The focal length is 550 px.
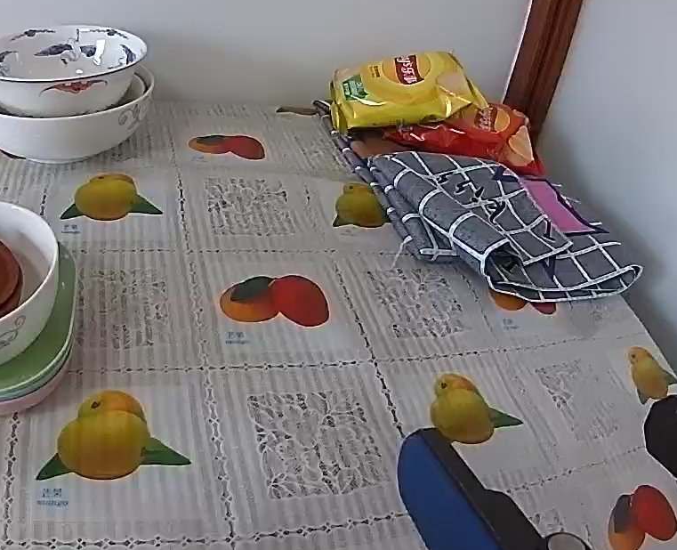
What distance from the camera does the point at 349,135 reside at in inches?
25.67

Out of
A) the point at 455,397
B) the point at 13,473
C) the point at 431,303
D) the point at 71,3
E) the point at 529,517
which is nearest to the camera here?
the point at 13,473

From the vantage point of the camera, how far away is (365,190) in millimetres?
568

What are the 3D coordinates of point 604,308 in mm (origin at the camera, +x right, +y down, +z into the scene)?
(295, 34, 549)

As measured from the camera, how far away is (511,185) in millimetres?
591

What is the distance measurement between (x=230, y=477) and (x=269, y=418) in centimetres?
5.0

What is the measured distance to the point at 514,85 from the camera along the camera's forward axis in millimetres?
837

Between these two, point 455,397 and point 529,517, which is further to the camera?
point 455,397

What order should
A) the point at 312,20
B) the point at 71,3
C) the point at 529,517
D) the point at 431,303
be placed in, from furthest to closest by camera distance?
the point at 312,20 → the point at 71,3 → the point at 431,303 → the point at 529,517

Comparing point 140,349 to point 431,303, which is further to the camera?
point 431,303

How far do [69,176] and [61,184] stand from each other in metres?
0.018

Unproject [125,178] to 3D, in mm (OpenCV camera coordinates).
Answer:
(-193, -91, 472)

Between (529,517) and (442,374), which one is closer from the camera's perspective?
(529,517)

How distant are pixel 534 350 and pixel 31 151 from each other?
49.2 cm

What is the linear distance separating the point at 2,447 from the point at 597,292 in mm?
553

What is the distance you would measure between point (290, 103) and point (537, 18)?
0.426 m

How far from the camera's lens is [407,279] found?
0.486m

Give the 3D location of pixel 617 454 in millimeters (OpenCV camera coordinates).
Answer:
(242, 141, 398)

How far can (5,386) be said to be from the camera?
0.830 feet

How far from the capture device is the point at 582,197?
2.570ft

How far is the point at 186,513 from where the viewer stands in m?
0.273

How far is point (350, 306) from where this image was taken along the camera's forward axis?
0.440 meters

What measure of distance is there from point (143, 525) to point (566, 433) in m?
0.319
